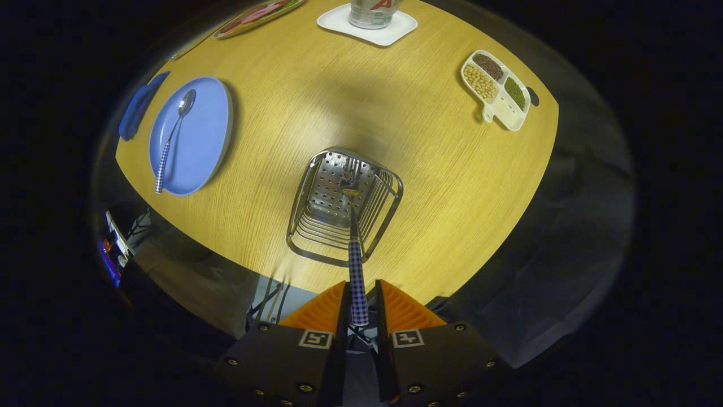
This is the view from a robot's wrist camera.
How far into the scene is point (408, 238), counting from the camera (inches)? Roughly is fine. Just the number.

11

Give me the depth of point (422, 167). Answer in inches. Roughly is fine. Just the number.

9

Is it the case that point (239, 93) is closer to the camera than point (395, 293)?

no

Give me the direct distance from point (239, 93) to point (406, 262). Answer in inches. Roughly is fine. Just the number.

16

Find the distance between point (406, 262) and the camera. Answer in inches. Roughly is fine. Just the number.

12

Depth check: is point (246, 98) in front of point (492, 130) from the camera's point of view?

yes

